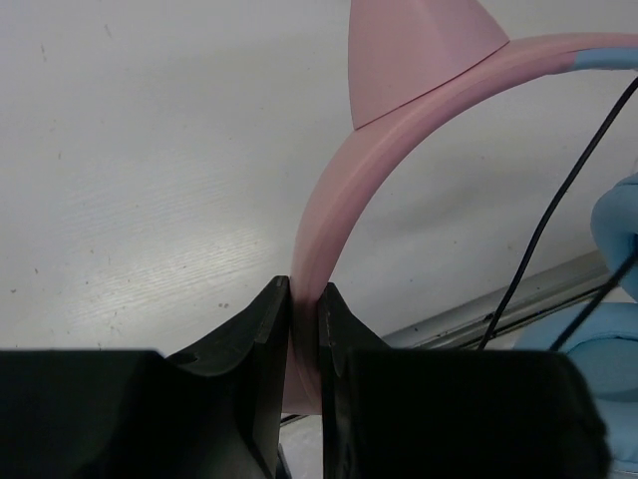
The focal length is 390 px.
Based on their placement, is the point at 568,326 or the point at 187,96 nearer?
the point at 568,326

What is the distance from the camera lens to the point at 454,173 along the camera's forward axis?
0.41 meters

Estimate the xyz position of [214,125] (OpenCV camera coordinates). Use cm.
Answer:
(-10.4, -11.7, 38.8)

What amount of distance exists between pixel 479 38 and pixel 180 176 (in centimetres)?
32.5

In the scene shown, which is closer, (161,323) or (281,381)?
(281,381)

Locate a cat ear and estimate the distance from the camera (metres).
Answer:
(420, 50), 0.111 metres

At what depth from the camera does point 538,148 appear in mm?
429

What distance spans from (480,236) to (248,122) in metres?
0.27

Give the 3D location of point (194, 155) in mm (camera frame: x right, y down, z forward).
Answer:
(-122, -86, 383)

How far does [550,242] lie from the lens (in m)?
0.42

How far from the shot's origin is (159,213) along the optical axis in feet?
1.23

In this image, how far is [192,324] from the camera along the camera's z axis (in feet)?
1.21

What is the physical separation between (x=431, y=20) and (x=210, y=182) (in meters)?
0.30

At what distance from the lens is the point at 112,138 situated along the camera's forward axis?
0.38 metres

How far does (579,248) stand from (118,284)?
47.7cm

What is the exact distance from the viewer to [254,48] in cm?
40.1

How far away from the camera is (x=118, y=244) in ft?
1.20

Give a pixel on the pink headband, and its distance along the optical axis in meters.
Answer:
[324,220], 0.114 meters

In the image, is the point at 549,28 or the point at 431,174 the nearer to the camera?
the point at 431,174
